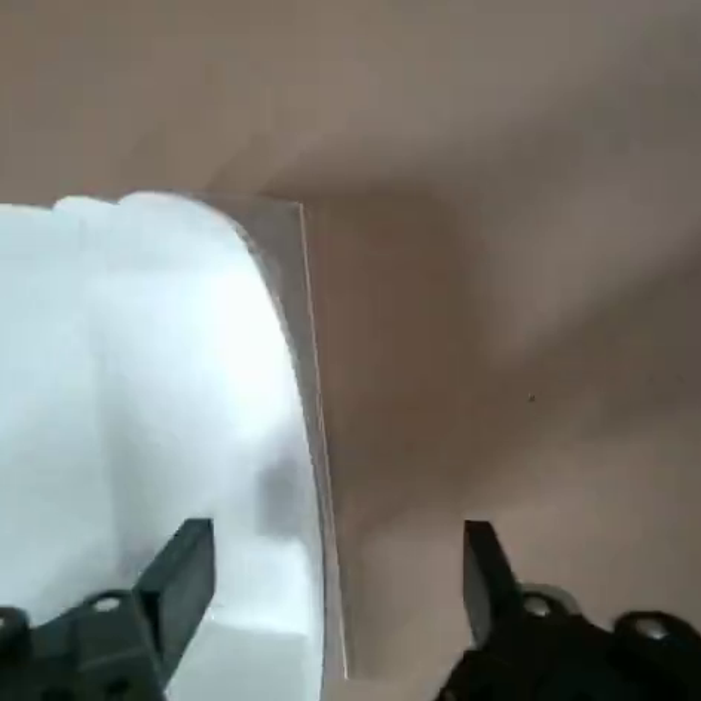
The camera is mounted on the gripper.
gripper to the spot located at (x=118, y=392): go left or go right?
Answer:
left
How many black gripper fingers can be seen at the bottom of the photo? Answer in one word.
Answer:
Two
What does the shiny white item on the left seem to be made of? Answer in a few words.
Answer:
Thin plastic or glossy paper
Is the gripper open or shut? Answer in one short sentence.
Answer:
The gripper is open.
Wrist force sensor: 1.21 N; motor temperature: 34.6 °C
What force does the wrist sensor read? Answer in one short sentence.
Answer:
The wrist force sensor reads 1.21 N.
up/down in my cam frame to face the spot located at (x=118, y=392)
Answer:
up
